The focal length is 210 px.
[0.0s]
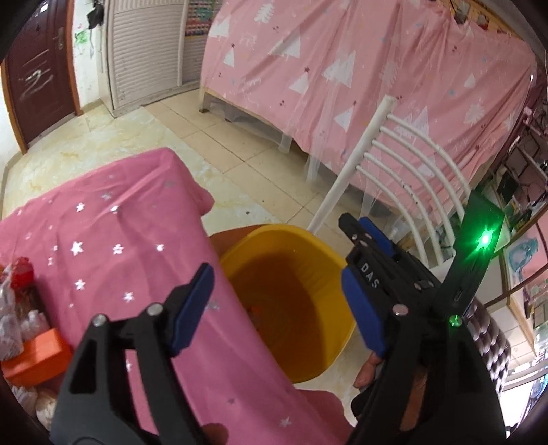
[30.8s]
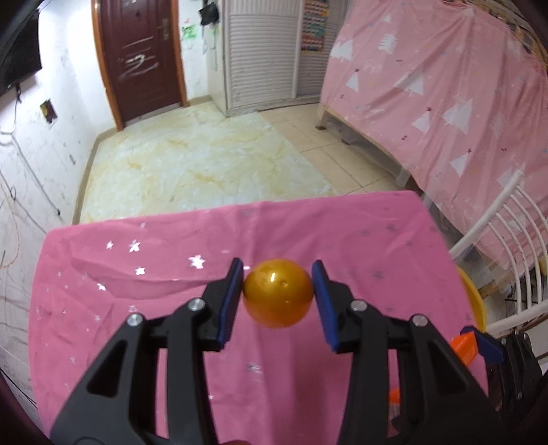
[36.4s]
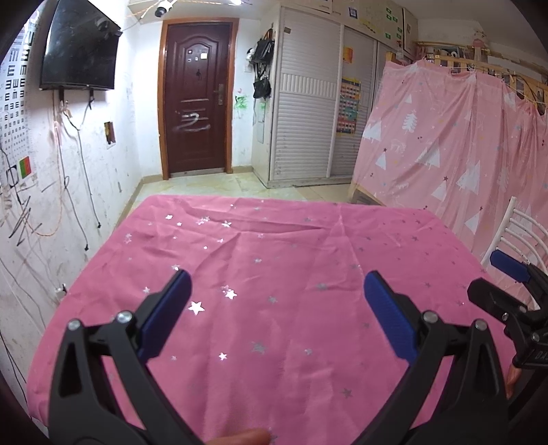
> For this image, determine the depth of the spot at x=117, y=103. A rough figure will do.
1277 mm
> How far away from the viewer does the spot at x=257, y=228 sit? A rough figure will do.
281 mm
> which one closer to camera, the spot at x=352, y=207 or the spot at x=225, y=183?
the spot at x=352, y=207
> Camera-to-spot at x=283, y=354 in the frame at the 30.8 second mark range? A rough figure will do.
144 mm
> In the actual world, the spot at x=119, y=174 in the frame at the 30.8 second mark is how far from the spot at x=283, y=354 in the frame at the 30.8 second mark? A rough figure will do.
1840 mm
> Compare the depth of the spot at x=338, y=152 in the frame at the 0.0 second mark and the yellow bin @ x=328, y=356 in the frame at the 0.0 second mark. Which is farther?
the spot at x=338, y=152 in the frame at the 0.0 second mark
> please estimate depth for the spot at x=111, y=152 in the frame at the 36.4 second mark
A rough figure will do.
1303 mm
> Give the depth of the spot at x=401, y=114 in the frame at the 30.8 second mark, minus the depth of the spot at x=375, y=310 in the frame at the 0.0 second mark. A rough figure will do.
1011 mm
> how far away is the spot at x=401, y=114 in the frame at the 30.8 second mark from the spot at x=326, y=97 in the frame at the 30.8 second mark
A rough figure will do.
698 mm
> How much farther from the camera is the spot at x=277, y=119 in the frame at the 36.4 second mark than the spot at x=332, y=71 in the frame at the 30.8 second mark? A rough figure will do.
580 mm
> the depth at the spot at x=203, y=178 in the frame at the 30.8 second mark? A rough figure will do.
1352 mm
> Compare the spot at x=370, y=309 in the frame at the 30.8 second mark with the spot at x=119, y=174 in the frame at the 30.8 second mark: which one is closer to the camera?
the spot at x=370, y=309 in the frame at the 30.8 second mark
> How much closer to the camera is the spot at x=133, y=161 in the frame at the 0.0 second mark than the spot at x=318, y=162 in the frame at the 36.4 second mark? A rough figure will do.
2172 mm
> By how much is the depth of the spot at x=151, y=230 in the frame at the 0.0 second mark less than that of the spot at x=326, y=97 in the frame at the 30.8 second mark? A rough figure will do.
1380 mm
